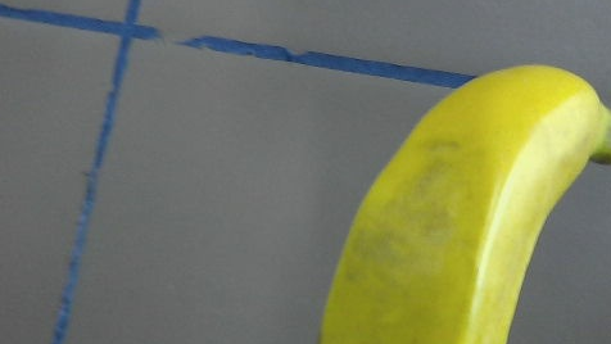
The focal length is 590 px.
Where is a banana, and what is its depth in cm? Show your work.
Pixel: (449, 220)
Endpoints: (349, 235), (512, 311)
Span in the image = √((512 - 349)² + (311 - 235)²) = 180 px
Real span ≈ 3.5 cm
Distance = focal length × real span / span in the image = 590 × 3.5 / 180 = 11.5 cm
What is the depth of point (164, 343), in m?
0.411
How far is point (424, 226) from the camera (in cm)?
11.5
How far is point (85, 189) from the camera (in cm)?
43.6
